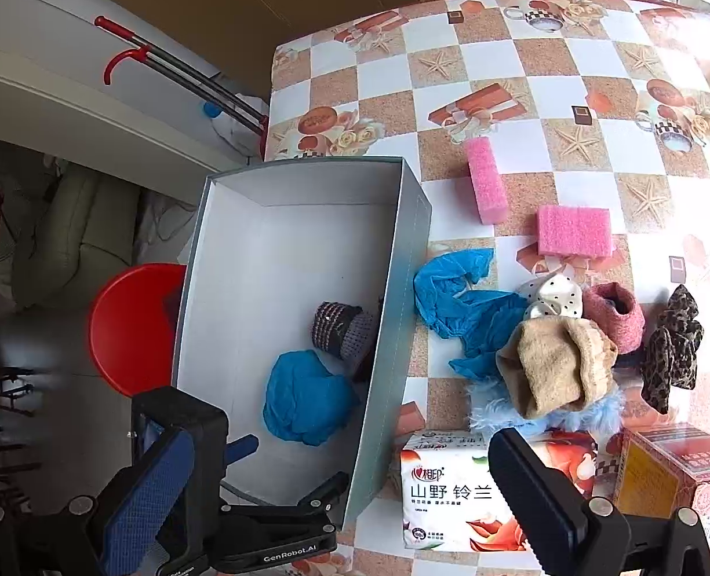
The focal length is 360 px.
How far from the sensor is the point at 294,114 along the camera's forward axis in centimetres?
42.2

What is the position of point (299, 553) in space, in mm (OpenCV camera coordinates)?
(-35, 171, 183)

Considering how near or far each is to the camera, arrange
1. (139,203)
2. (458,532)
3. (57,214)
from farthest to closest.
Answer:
(139,203) → (57,214) → (458,532)

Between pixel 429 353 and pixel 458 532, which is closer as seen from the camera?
pixel 458 532

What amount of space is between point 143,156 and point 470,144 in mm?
965

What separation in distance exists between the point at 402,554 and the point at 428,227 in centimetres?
32.4

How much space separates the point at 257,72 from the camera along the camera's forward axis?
0.847 m

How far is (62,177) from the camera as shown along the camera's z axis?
0.956 metres

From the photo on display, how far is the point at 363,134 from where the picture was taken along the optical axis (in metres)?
0.380

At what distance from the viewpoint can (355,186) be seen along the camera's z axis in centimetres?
31.6

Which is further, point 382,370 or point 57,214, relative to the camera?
point 57,214

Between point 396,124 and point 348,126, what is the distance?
0.059 metres

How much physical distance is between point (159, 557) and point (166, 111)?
1.083 metres

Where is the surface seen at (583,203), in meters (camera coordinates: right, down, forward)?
(0.211, -0.084, 0.276)

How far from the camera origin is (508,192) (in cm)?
30.8

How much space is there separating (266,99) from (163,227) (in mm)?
749

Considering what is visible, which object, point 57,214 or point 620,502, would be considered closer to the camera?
point 620,502

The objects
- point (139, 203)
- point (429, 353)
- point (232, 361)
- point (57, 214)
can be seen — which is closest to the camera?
point (429, 353)

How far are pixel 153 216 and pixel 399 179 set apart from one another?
1.470 m

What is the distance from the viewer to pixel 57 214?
906 mm

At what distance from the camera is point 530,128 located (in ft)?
0.999

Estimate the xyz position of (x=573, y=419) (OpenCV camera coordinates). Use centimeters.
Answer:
(16.0, 9.0, 21.1)

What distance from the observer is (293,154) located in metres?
0.413
